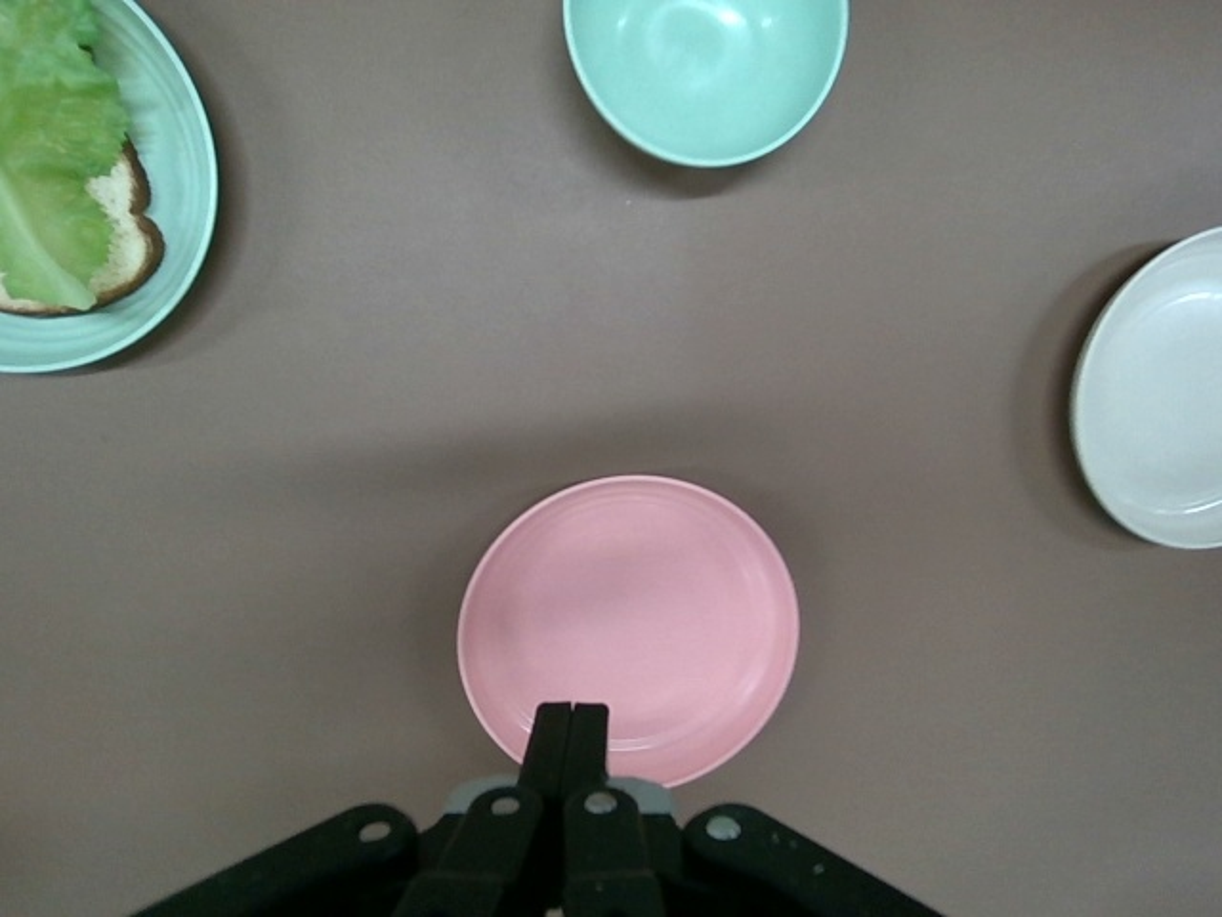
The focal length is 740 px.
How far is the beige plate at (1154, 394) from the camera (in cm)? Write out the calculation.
Real span: about 17.0 cm
Edge pixels: (1145, 264), (1145, 539)
Apparent span = 539 - 264 = 275 px
Depth = focal length * real span / apparent span = 740 * 17.0 / 275 = 45.7 cm
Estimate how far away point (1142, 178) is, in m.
0.435
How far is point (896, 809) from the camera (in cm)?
50.2
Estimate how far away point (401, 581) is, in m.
0.428
